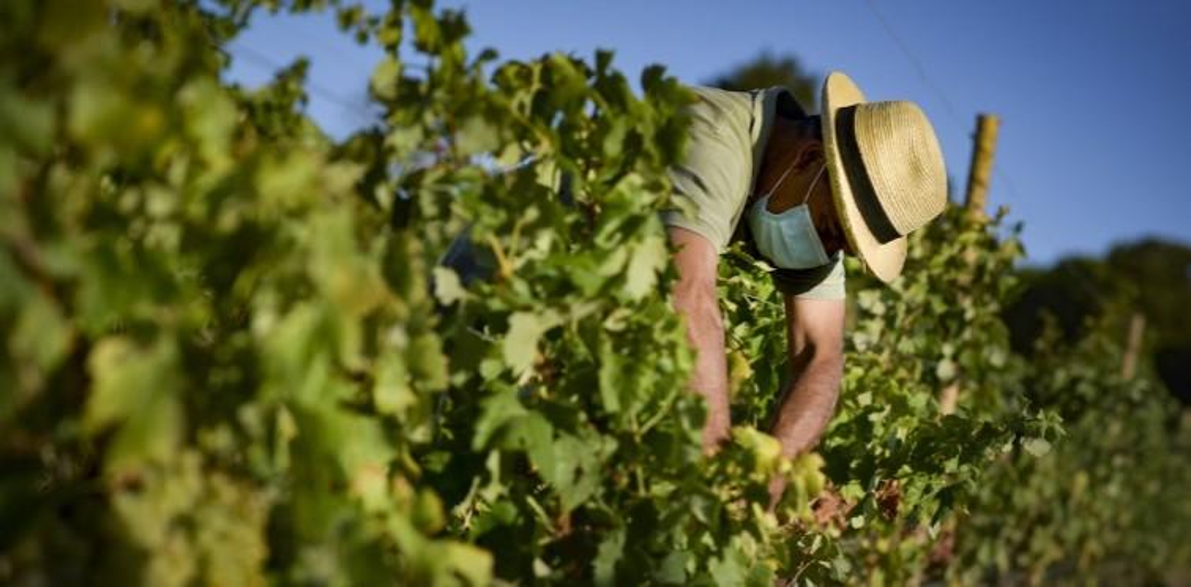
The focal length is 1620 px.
* **the straw hat distance to camera:** 2.3 m.
* **foreground pick, the spot at 593,174 vs the man:** The spot at 593,174.
* **which nearer the spot at 614,213 or the light blue face mask:** The spot at 614,213.
* **the spot at 649,183 vs the spot at 52,76 farther:** The spot at 649,183.
